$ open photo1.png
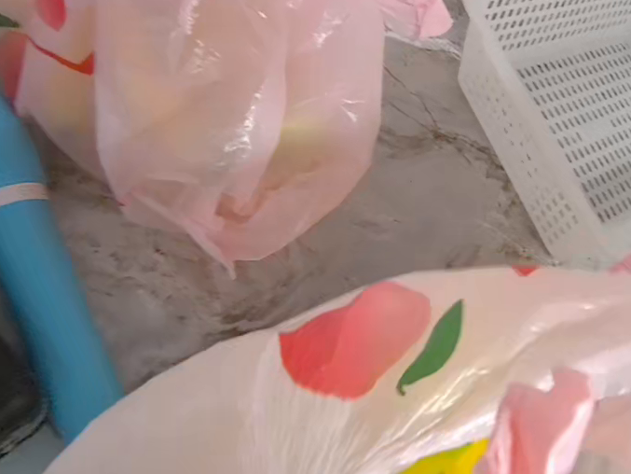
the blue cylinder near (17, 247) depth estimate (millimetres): 408
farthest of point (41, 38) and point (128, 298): point (128, 298)
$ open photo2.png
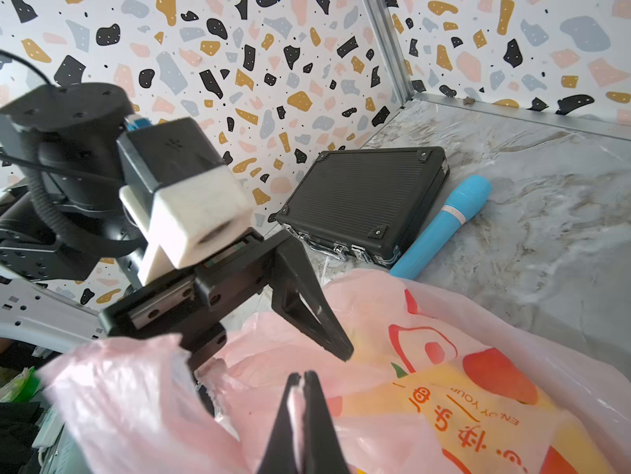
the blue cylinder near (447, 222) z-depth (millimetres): 392
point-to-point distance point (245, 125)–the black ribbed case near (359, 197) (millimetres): 349
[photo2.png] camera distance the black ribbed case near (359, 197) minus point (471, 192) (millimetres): 89
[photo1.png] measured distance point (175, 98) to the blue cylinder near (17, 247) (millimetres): 127
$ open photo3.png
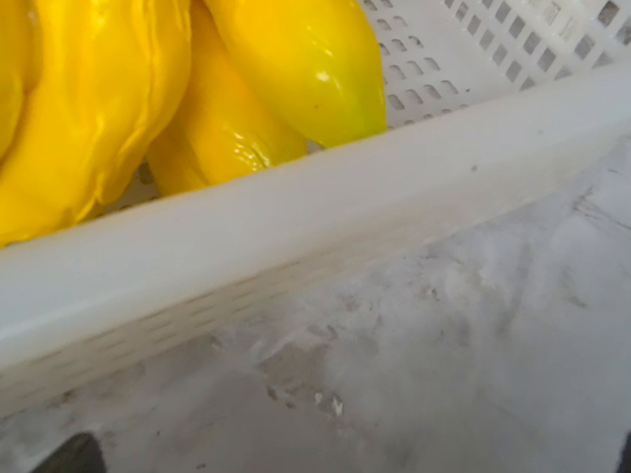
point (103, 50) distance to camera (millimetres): 103
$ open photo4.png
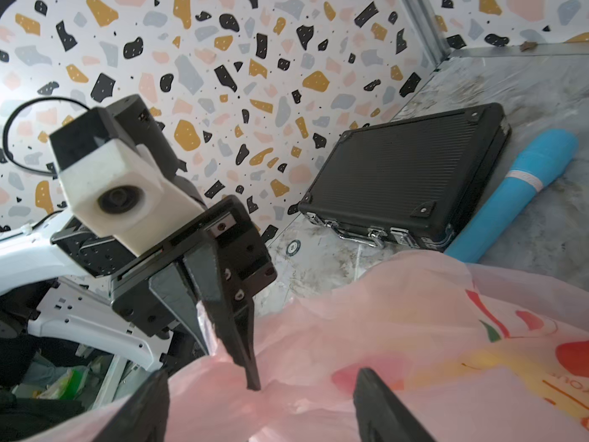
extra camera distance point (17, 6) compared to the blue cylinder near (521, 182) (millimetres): 97
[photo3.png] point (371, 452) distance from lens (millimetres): 157
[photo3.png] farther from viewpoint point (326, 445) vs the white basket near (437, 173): point (326, 445)
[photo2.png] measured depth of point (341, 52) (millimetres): 637
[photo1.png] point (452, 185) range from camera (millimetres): 531
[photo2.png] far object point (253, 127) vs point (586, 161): point (253, 127)
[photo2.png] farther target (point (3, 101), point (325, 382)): point (3, 101)
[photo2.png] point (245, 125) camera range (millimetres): 637
